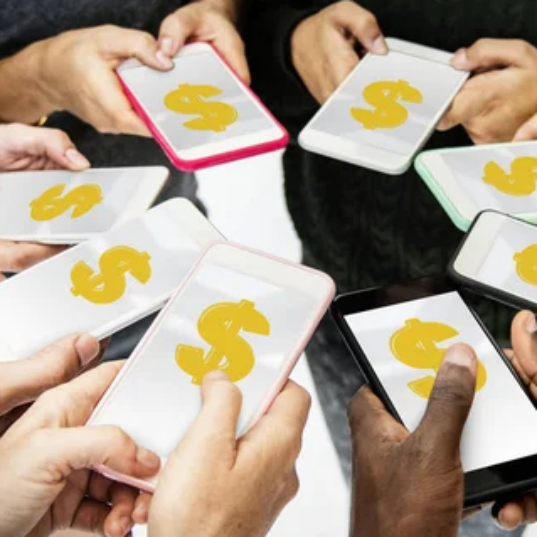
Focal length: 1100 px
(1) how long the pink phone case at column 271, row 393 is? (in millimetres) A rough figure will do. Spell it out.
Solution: one hundred twenty-six millimetres
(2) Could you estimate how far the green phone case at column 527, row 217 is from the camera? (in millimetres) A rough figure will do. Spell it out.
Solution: five hundred seventy-seven millimetres
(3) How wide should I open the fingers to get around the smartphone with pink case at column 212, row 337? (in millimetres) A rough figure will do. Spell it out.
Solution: sixty-eight millimetres
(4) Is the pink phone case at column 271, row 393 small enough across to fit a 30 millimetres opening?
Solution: no
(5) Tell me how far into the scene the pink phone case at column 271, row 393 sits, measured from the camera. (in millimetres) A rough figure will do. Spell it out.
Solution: four hundred ninety-four millimetres
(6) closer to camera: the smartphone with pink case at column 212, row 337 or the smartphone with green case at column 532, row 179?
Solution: the smartphone with pink case
